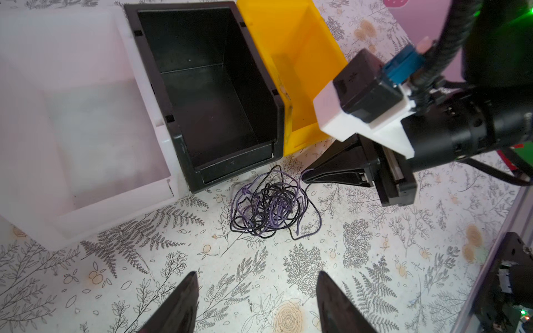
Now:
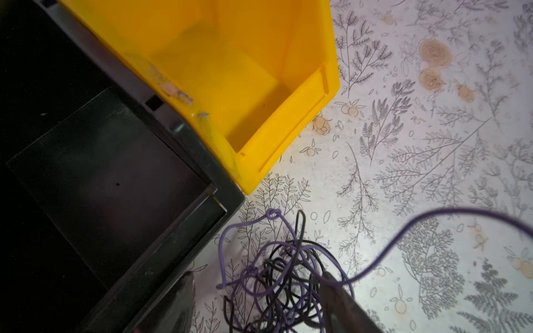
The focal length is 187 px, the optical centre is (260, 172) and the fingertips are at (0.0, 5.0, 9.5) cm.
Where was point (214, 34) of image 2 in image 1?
[291, 66]
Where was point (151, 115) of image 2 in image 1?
[271, 96]
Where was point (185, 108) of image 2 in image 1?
[286, 101]
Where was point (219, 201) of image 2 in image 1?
[274, 149]
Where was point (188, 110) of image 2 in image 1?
[287, 102]
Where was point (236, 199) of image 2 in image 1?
[279, 154]
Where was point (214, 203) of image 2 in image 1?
[271, 149]
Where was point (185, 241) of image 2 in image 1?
[251, 157]
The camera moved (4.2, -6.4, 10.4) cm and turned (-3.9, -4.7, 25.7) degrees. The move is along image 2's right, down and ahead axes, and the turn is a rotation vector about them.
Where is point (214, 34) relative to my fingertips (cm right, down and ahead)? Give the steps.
In image 1: (291, 66)
Lens distortion: small, but non-square pixels can throw off triangulation
Estimated depth ≈ 19.6 cm
Right of the camera ≈ -4.8 cm
Down from the camera ≈ -13.6 cm
From the fingertips = (right, down, depth) - fingertips = (-4.8, -13.6, 19.6) - (0.0, 5.0, 9.5) = (-4.8, -18.6, 10.1) cm
Between the fingers? no
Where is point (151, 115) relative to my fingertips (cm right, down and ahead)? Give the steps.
In image 1: (271, 96)
Lens distortion: small
Corrected for the turn = (271, 96) rotated by (3.9, 4.7, -25.7) degrees = (248, 81)
Parallax in x = 248 - 151 = 97 px
Pixels from centre = 248 - 260 = -12 px
Depth = (focal length · move right - pixels from centre · move ahead) / parallax = (187 · 4.2 - (-12) · 10.4) / 97 = (785.4 - (-124.8)) / 97 = 910.2 / 97 = 9.4 cm
Right of the camera ≈ -5.5 cm
Down from the camera ≈ -2.7 cm
From the fingertips = (right, down, depth) - fingertips = (-5.5, -2.7, 9.4) - (0.0, 5.0, 9.5) = (-5.5, -7.7, -0.1) cm
Between the fingers? no
